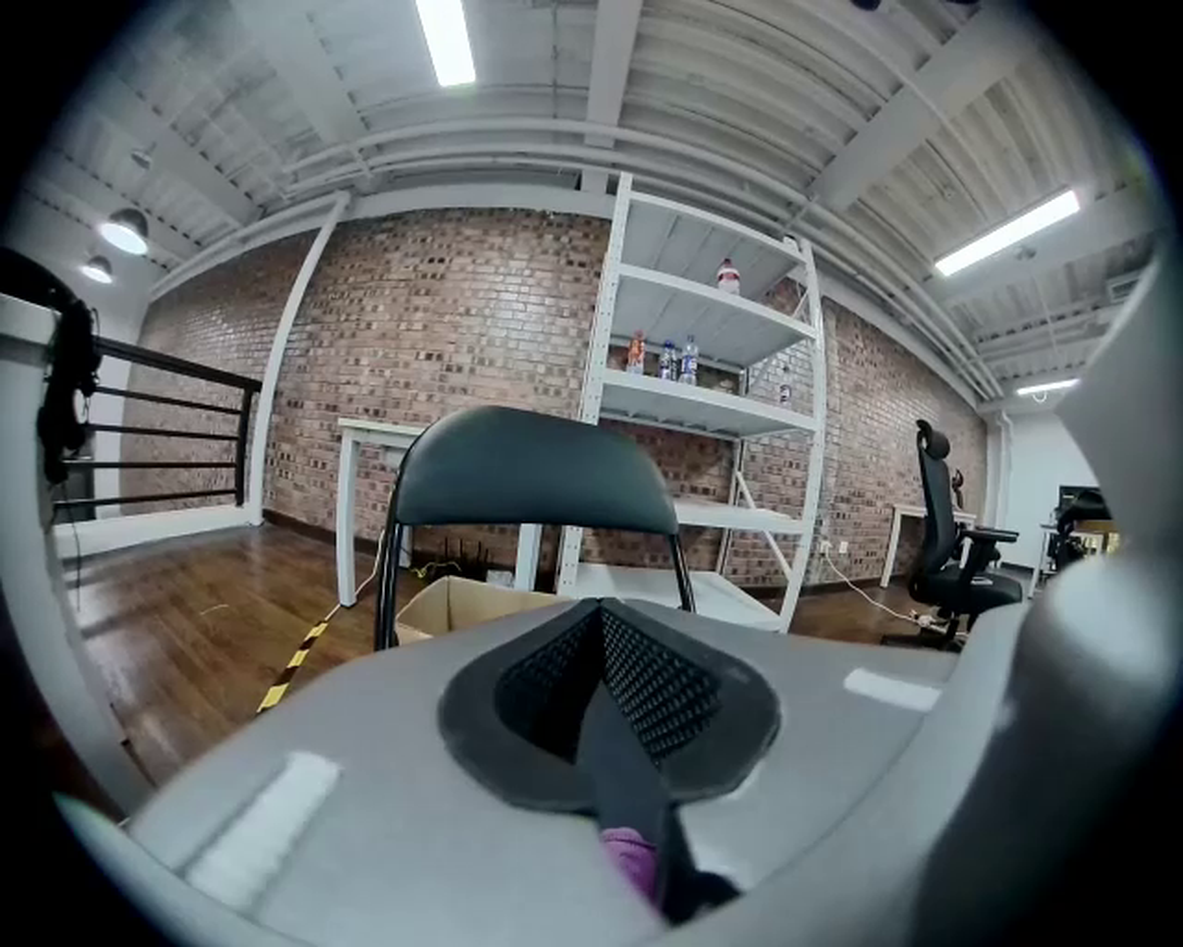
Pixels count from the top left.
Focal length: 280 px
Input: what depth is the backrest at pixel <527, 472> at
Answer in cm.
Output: 39.2 centimeters.
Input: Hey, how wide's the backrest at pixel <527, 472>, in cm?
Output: 16.9 centimeters.
